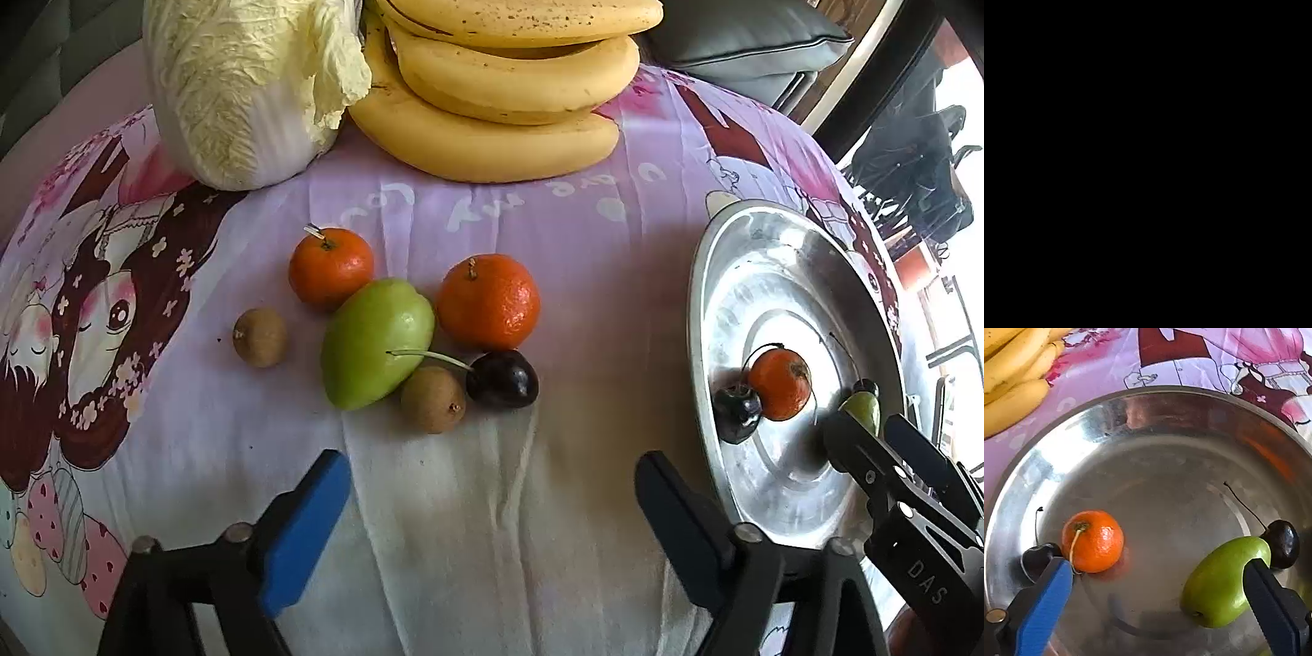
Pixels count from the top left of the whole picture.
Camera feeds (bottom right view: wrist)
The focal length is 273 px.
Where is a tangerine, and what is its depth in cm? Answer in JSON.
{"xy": [1093, 540], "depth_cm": 14.6}
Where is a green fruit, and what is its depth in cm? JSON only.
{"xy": [1217, 582], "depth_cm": 13.0}
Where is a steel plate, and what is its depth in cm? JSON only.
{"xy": [1150, 396], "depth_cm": 20.2}
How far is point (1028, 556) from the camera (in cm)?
15.4
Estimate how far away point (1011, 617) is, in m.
0.068
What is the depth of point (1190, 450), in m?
0.211
